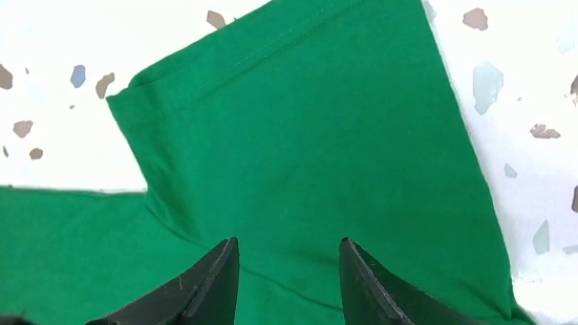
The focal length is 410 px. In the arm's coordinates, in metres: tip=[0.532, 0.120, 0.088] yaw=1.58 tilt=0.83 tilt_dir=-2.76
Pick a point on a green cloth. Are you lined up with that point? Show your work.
Green cloth: pixel (300, 130)
Spot straight below the gripper: (337, 219)
Gap right in the image: about -0.019 m
Gap up in the image: about 0.046 m
Image right, in the arm's axes = (cos(yaw), sin(yaw)) = (cos(1.58), sin(1.58)) = (-0.009, 1.000)
Image up, in the arm's axes = (-sin(yaw), cos(yaw)) = (-1.000, -0.009)
Move = gap right * image right + gap up * image up = -0.019 * (-0.009, 1.000) + 0.046 * (-1.000, -0.009) = (-0.046, -0.019) m
Target = tip + move = (0.532, 0.120) + (-0.046, -0.019) = (0.486, 0.101) m
Distance to move = sqrt((-0.046)^2 + (-0.019)^2) = 0.050 m
Lined up (within 0.02 m)? 0.050 >= 0.02, so no
